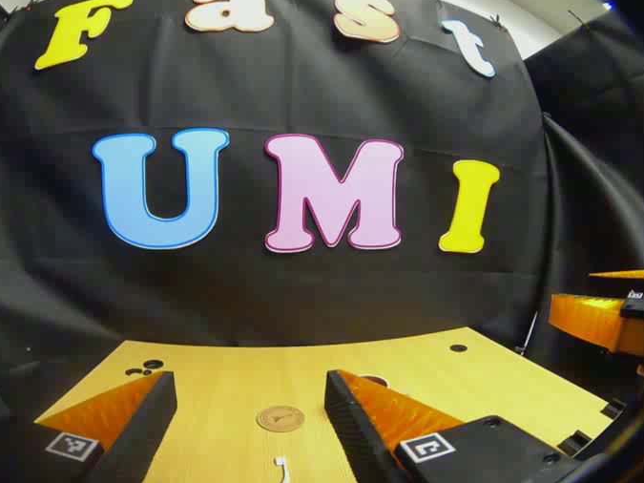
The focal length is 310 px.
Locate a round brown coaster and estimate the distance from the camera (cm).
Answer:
(280, 418), 49.3 cm

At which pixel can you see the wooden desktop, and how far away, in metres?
[235, 453], 0.373 metres

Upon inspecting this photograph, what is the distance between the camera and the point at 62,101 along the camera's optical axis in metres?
0.487

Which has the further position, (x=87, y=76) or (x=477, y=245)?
(x=477, y=245)

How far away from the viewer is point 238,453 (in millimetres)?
374

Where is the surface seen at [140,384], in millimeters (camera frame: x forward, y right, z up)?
(112, -82, -79)

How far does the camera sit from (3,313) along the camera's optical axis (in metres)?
0.432

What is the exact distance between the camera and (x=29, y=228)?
1.696 feet

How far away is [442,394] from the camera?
55.3 centimetres

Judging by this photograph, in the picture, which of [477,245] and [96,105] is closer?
[96,105]

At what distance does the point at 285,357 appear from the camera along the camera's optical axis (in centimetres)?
76.9

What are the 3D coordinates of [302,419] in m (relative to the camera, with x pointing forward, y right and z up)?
(0.495, -0.016, -0.385)

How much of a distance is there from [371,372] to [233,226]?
528 millimetres

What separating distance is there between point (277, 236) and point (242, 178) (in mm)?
172

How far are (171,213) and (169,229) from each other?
0.146 feet

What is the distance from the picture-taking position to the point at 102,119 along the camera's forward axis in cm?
53.5

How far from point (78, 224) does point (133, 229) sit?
167 mm

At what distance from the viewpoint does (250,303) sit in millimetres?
763

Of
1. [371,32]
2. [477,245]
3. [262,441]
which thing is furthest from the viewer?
[477,245]
